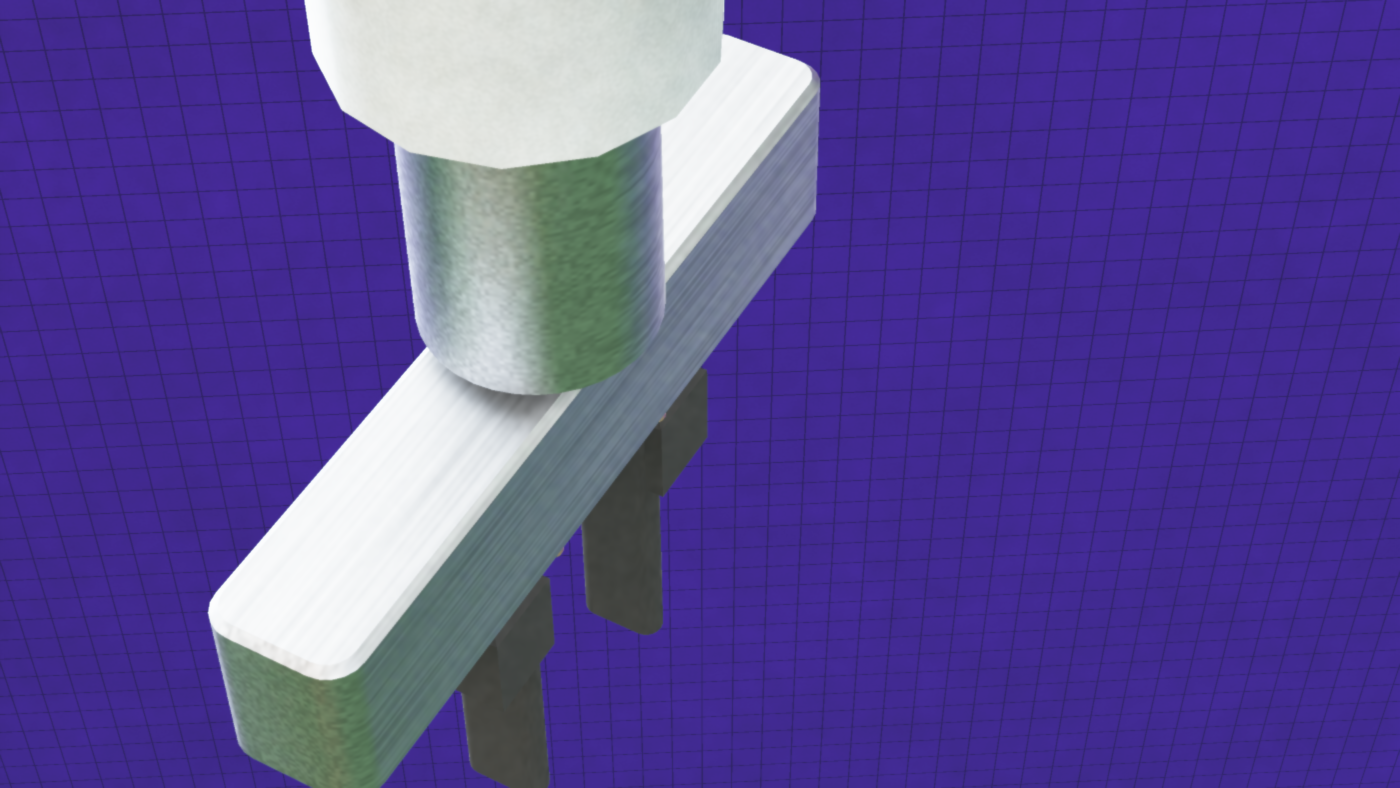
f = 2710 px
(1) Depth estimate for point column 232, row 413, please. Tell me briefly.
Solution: The depth of point column 232, row 413 is 80.8 centimetres.
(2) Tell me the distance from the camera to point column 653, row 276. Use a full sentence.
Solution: The camera sees point column 653, row 276 at a depth of 41.7 centimetres.
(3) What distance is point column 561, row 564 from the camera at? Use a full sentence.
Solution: The camera is separated from point column 561, row 564 by 87.2 centimetres.
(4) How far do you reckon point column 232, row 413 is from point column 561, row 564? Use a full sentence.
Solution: Point column 232, row 413 and point column 561, row 564 sit about 12.5 centimetres from each other.
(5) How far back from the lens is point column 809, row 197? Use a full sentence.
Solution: The z-distance from the camera to point column 809, row 197 is 48.9 centimetres.
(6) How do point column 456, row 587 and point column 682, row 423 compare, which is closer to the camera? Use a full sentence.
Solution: Weighing point column 456, row 587 against point column 682, row 423 for camera distance, the nearer is point column 456, row 587.
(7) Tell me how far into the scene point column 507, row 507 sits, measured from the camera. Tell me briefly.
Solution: The depth of point column 507, row 507 is 41.7 centimetres.
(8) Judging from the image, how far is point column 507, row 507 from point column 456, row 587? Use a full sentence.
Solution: The Euclidean distance from point column 507, row 507 to point column 456, row 587 measures 1.5 centimetres.
